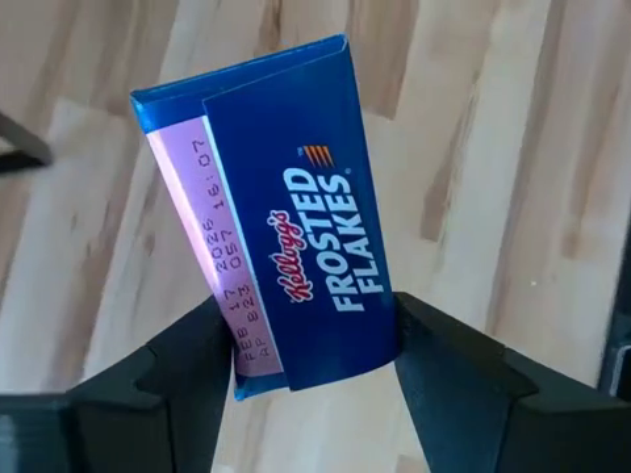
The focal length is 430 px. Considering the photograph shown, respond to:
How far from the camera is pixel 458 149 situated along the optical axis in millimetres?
262

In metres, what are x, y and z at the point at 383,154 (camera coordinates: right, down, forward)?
(0.038, -0.047, 0.247)

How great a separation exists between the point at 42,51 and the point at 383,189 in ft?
0.616

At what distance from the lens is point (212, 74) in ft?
0.245

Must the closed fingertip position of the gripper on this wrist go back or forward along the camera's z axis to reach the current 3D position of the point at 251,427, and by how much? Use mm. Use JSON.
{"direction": "forward", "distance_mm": 114}

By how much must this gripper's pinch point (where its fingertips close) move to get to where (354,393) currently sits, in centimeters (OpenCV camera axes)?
(2.1, 6.9, 13.2)

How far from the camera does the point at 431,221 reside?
0.256m

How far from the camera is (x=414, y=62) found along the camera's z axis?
0.253m

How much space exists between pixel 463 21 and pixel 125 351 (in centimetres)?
26.7

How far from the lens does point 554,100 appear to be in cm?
28.2

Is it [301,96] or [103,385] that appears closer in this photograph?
[103,385]

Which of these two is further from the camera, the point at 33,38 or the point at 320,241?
the point at 33,38

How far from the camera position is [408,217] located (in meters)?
0.252

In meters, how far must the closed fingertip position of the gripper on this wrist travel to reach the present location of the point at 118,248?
0.137

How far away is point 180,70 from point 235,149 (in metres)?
0.161

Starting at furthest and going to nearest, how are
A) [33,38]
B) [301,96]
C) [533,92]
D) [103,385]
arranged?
[533,92] → [33,38] → [301,96] → [103,385]

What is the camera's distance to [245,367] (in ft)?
0.291

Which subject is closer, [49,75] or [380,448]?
[49,75]

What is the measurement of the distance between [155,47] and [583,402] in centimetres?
22.3

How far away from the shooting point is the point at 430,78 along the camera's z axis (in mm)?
256

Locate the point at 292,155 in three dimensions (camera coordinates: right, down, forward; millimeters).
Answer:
(-4, -15, 80)

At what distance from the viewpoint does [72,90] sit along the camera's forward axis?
19.7cm

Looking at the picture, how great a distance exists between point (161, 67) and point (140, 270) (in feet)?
0.338

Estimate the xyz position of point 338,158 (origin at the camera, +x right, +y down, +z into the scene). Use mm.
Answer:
(4, -15, 81)

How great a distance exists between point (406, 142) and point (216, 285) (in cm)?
19.3

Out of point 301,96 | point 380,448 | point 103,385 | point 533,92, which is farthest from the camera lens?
point 533,92

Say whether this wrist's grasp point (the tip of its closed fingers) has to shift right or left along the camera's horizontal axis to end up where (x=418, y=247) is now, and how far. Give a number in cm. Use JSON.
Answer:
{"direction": "right", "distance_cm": 5.9}
